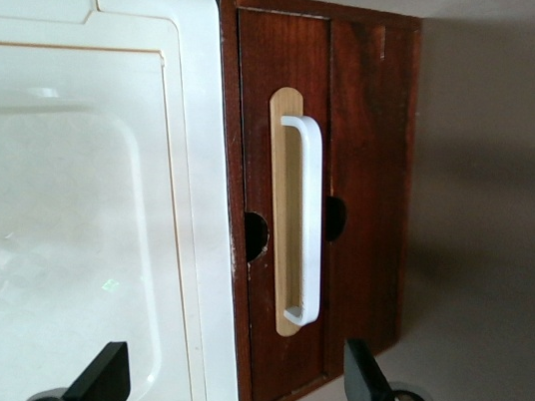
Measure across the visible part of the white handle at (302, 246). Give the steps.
True span ≈ 16.7 cm
Edge pixels: (301, 116), (303, 324)
Apparent span = √((303 − 301)² + (324 − 116)²) = 208 px
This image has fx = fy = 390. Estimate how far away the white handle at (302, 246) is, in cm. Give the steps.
Distance = focal length × true span / apparent span = 390 × 16.7 / 208 = 31.3 cm
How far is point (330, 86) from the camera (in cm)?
31.0
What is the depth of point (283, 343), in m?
0.35
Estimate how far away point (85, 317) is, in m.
0.25
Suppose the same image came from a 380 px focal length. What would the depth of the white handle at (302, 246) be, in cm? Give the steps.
Distance = focal length × true span / apparent span = 380 × 16.7 / 208 = 30.5 cm
